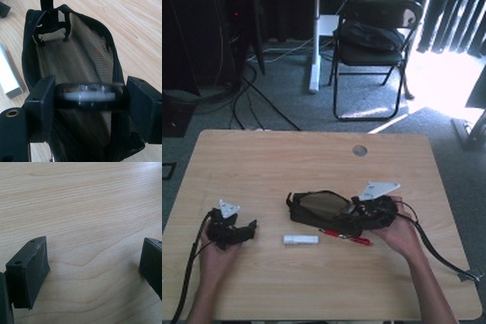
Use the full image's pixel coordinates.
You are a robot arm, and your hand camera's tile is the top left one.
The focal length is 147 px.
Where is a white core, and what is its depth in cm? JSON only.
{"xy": [90, 98], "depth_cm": 8.9}
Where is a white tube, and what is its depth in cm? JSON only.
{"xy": [3, 69], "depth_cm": 19.0}
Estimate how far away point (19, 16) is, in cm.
28.2
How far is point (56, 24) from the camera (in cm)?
21.7
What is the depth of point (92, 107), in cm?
8.9
